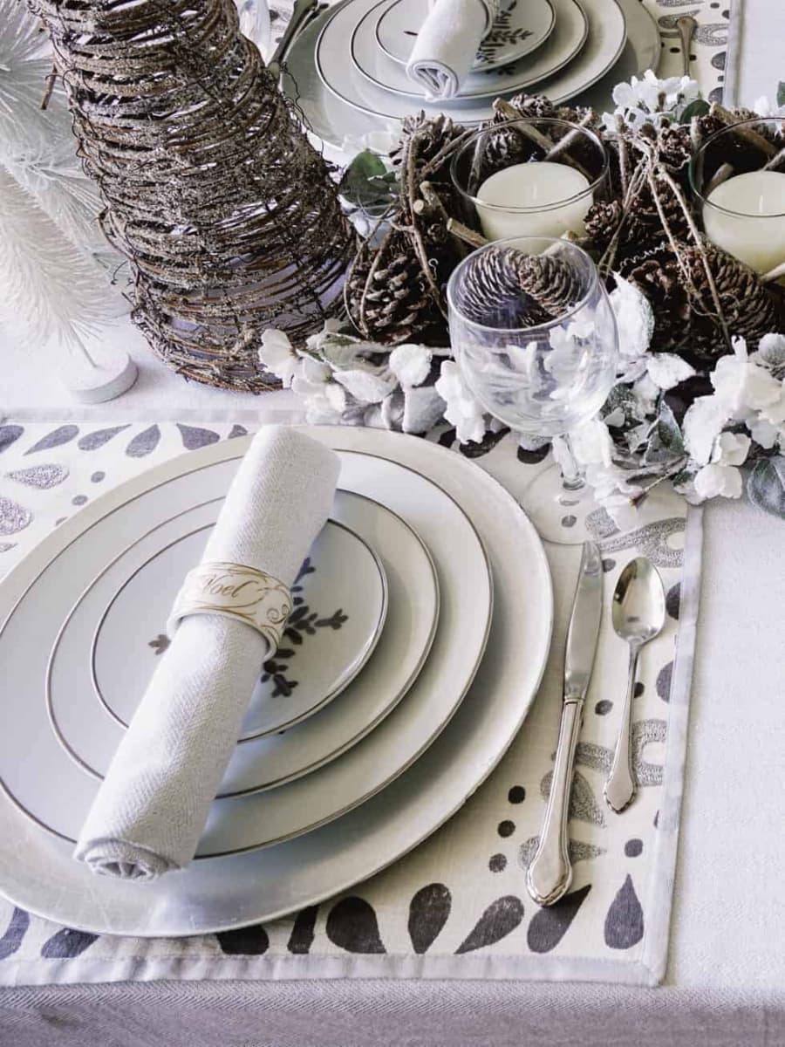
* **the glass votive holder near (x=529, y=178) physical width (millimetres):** 98
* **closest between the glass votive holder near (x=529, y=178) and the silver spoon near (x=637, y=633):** silver spoon
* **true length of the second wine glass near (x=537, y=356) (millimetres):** 175
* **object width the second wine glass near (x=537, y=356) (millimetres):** 89
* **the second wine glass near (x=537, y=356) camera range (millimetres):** 811
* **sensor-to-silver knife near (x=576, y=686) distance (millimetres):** 793
